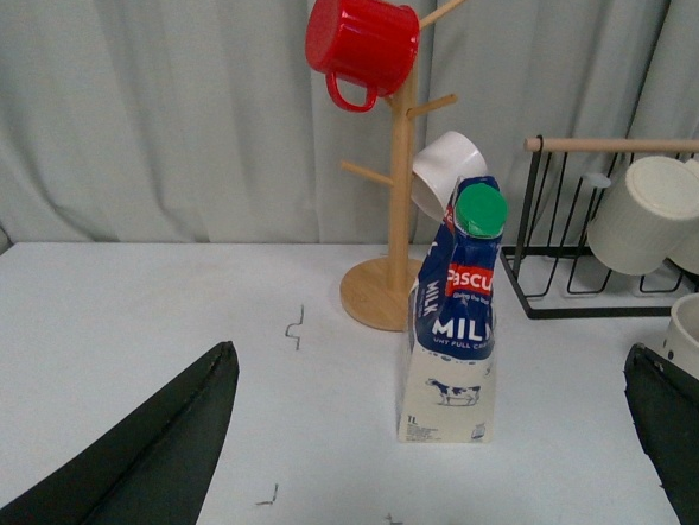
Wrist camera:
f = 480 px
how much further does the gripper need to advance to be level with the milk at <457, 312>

Approximately 16.7 centimeters

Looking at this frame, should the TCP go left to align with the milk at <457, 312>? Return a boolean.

False

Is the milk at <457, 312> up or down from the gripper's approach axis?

Down

